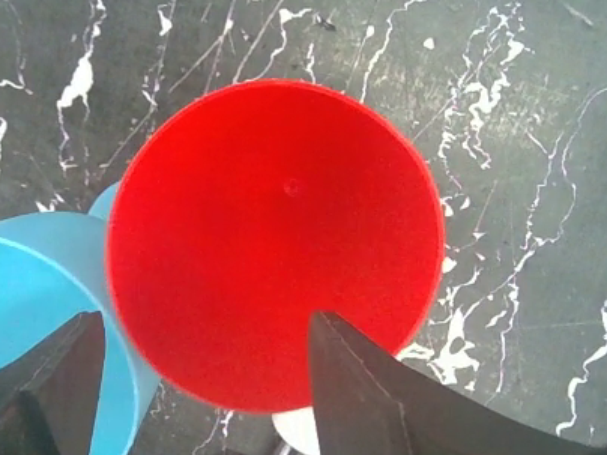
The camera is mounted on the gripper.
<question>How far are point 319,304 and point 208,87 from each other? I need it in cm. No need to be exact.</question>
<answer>~17 cm</answer>
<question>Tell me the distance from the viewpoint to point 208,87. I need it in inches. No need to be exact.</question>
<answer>~12 in</answer>
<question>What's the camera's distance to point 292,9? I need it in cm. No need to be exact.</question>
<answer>~31 cm</answer>
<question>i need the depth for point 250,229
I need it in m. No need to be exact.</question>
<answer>~0.17 m</answer>
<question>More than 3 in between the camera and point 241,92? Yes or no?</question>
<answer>yes</answer>
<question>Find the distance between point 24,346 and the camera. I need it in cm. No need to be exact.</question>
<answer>~24 cm</answer>
